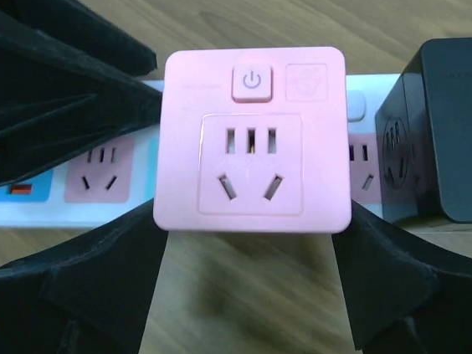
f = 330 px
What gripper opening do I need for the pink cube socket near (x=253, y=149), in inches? Around 2.2 in, I'd say.
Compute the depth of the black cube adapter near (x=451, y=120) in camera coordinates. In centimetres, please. Somewhere near 9.8 cm.
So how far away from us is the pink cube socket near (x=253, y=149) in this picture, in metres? That's 0.098 m.
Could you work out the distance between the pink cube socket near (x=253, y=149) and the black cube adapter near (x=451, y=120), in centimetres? Around 6.0 cm, point to point.
